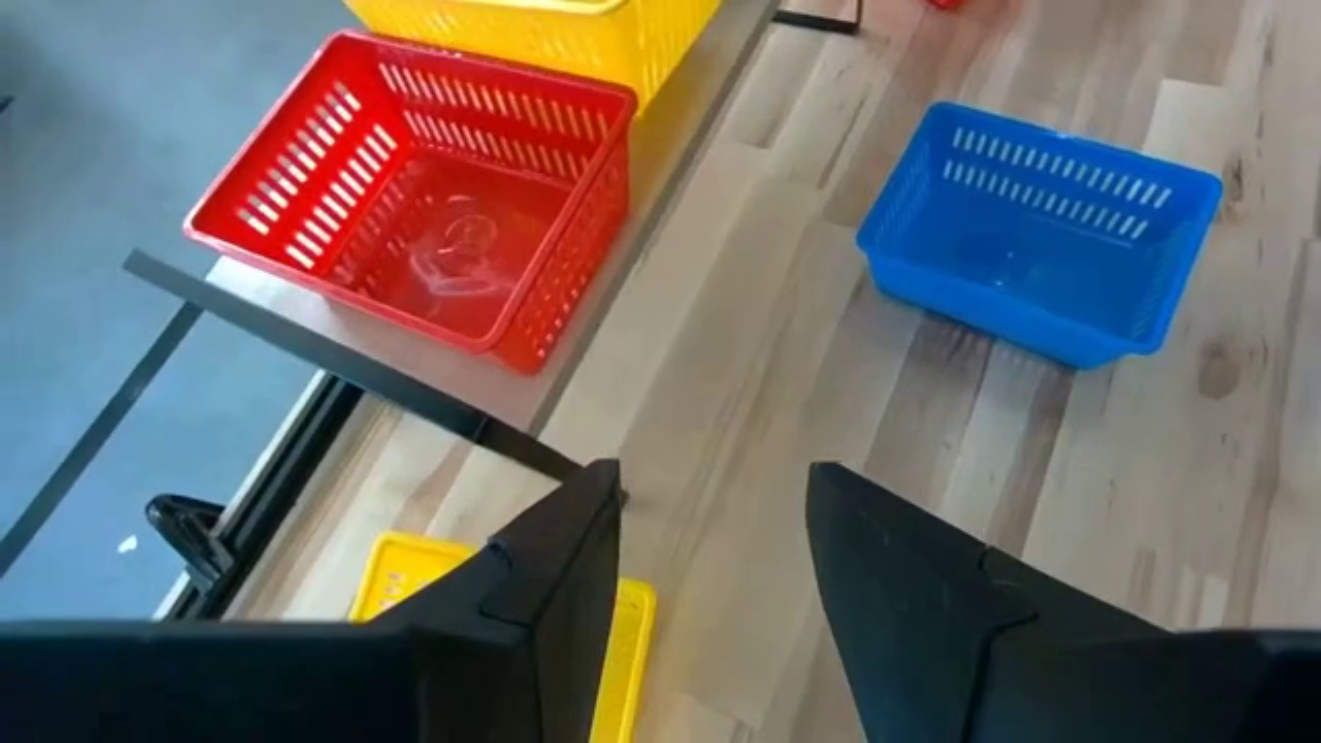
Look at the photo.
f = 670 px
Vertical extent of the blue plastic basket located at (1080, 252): 55 millimeters
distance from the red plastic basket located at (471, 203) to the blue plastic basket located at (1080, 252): 354 millimeters
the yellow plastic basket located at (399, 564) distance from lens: 358 millimeters
